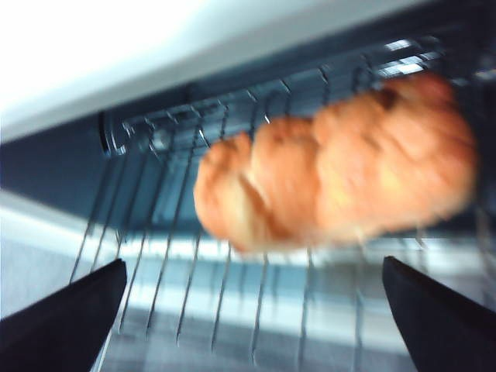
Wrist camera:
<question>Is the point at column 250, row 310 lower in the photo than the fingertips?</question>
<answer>yes</answer>
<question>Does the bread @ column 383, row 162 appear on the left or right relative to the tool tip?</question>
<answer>right</answer>
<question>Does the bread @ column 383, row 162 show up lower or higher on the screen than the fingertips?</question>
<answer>higher</answer>
